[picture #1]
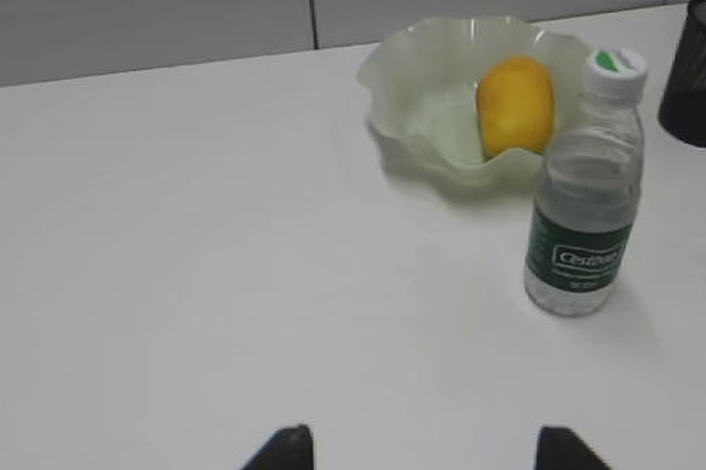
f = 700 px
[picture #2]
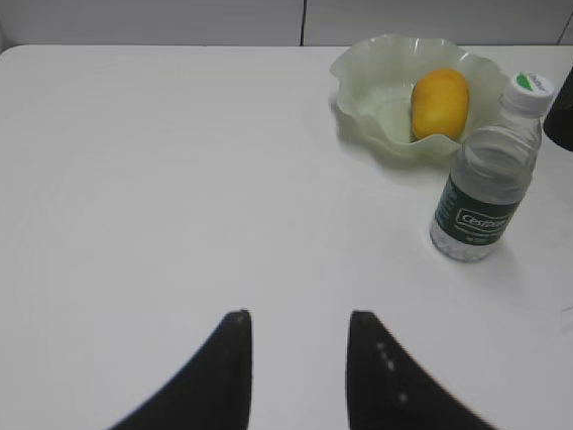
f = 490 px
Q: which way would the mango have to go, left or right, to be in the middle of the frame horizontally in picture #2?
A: Left.
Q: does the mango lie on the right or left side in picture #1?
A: Right.
